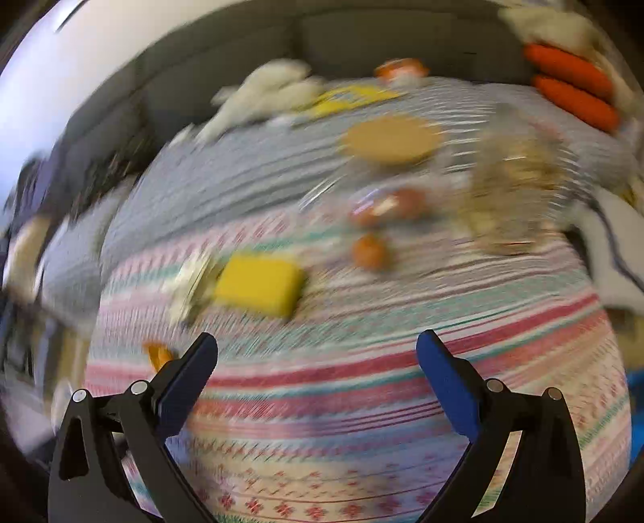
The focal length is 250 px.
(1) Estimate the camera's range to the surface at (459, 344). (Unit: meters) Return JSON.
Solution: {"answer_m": 0.185}
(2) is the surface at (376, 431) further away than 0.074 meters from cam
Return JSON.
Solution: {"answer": true}
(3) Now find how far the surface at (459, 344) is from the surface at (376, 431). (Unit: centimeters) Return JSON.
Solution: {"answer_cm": 10.3}
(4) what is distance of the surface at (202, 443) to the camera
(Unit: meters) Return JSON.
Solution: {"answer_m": 0.176}
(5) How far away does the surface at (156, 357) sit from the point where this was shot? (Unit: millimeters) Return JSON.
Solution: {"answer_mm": 221}
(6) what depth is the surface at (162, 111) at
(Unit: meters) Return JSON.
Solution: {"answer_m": 0.608}
